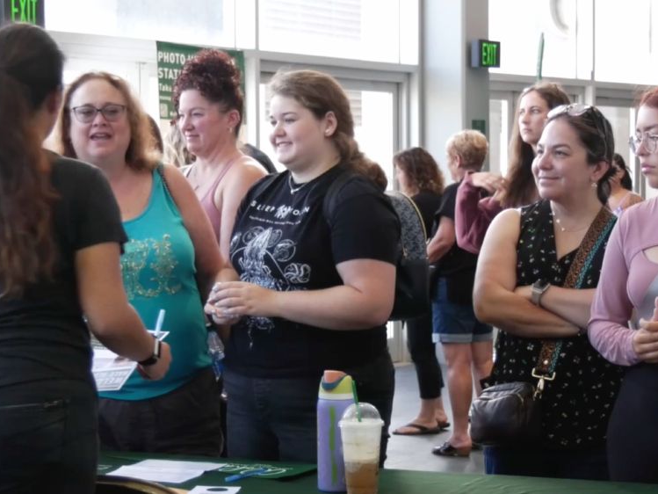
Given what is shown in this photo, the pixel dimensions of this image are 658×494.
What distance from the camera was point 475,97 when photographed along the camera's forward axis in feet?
28.7

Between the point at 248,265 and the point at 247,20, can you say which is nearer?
the point at 248,265

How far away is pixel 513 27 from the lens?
9602 millimetres

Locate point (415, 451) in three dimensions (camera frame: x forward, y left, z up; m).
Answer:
(5.57, -0.42, -1.00)

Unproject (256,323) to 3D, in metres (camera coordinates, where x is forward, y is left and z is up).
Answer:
(2.64, 0.17, -0.18)

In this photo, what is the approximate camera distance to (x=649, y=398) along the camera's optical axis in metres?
2.33

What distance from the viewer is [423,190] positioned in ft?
20.7

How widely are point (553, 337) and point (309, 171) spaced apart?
26.9 inches

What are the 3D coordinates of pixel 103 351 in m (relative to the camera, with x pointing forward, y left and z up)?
(2.44, 0.48, -0.22)

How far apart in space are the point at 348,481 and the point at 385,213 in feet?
2.45

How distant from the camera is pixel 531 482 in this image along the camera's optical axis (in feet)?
7.07

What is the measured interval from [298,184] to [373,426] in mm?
859

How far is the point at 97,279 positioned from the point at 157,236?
91 cm

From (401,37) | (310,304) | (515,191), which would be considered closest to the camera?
(310,304)

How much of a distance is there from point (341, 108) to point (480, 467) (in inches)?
114

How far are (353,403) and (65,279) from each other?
2.05 ft

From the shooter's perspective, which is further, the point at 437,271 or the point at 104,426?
the point at 437,271

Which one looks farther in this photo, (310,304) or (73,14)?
(73,14)

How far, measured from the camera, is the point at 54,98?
5.88ft

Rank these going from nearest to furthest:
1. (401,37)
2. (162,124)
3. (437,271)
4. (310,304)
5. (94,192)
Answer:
(94,192), (310,304), (437,271), (162,124), (401,37)

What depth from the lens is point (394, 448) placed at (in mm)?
5623

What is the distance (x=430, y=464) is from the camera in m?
5.26

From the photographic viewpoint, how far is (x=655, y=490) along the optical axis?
2065 millimetres
